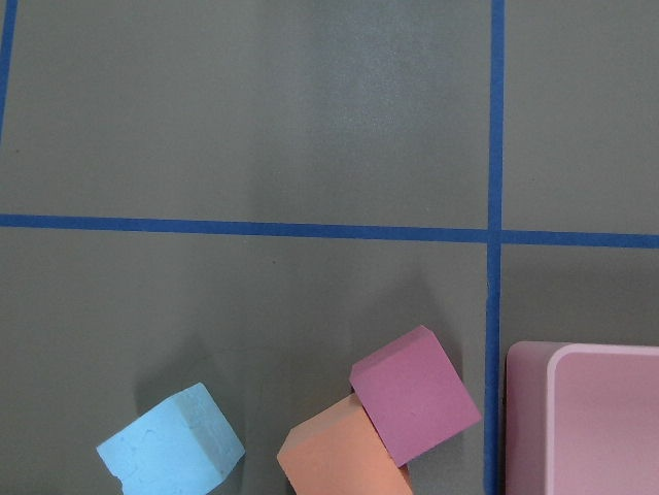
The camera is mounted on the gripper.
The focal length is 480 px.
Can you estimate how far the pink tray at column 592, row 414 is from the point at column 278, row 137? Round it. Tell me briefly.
Best guess: 31 cm.
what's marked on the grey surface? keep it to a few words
straight blue crossing lines
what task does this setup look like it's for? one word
sorting
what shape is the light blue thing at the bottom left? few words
a cube-like block
